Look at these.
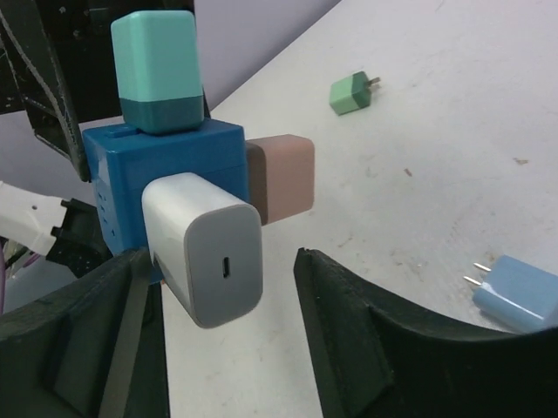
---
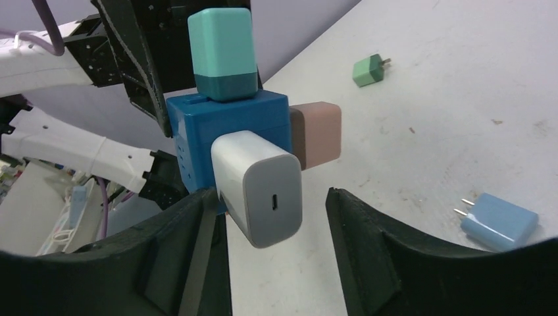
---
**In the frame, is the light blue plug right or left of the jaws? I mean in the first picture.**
right

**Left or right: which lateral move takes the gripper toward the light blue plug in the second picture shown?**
right

